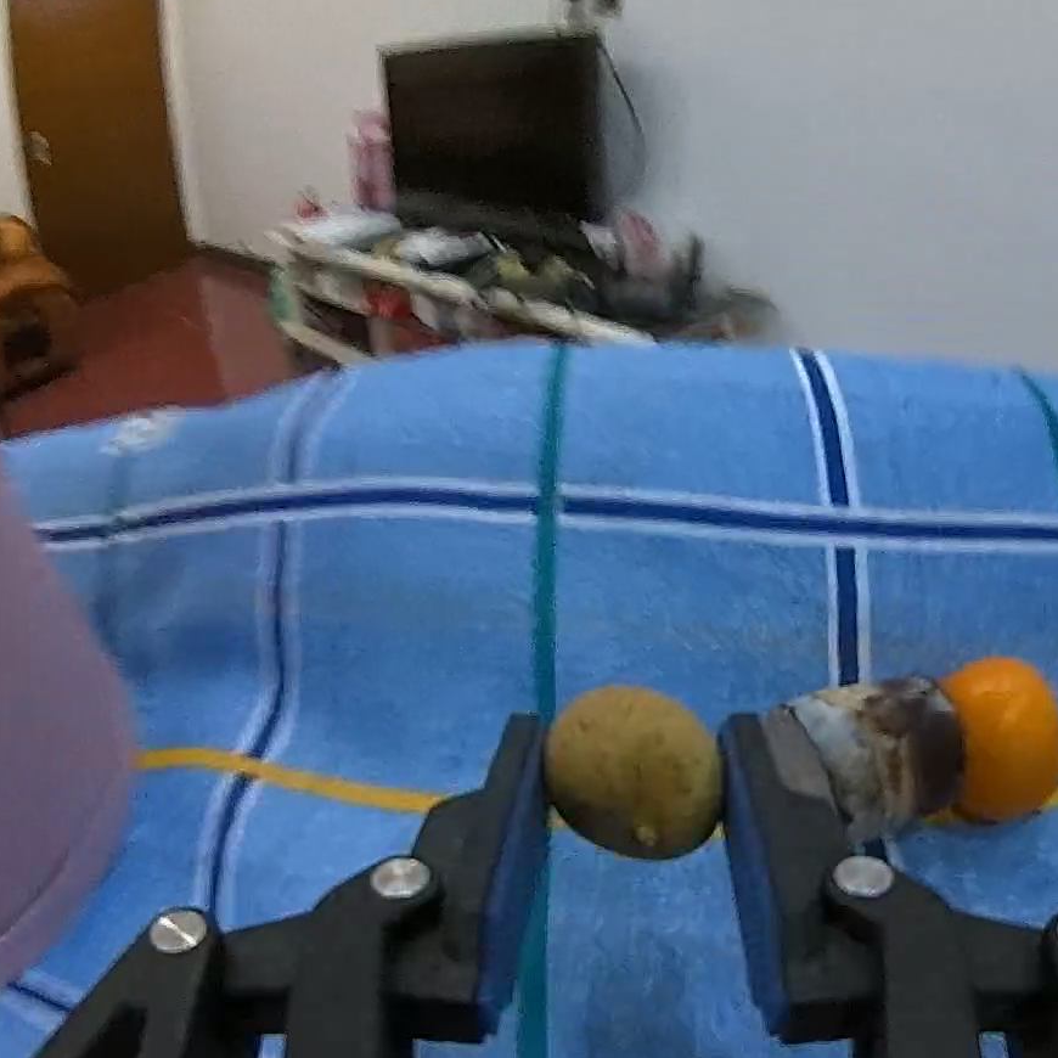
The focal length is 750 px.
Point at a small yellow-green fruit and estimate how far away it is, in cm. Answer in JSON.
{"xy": [636, 786], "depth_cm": 10.5}
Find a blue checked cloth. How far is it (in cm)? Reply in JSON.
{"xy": [411, 595], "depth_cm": 19.5}
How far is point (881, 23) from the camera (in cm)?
101.2
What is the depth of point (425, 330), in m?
1.721
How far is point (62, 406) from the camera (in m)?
2.101
